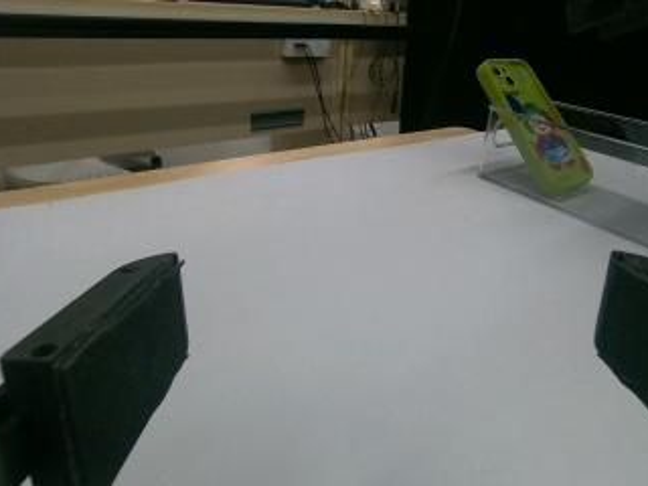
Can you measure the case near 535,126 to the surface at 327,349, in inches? 12.0
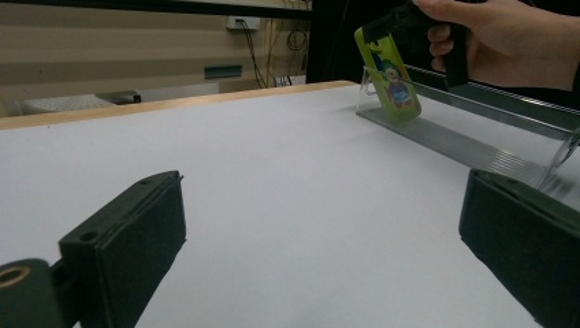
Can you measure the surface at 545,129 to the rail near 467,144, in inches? 2.9
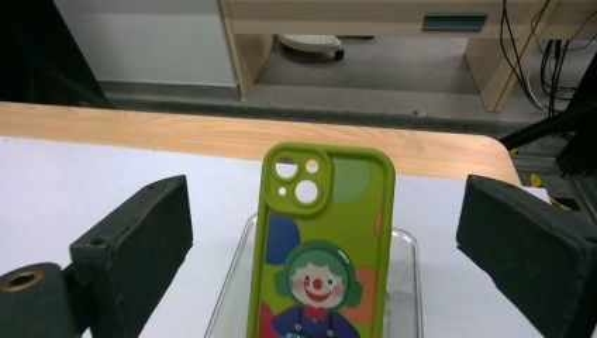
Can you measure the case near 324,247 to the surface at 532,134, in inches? 45.5
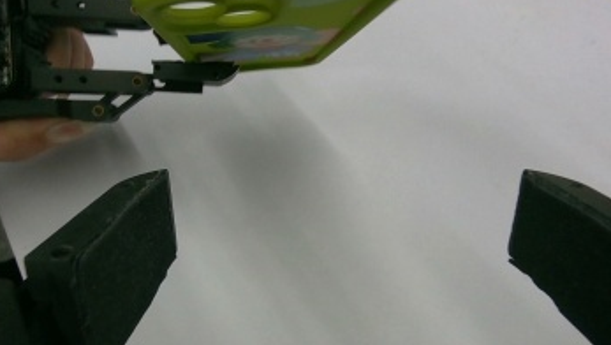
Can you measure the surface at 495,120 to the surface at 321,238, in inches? 6.0
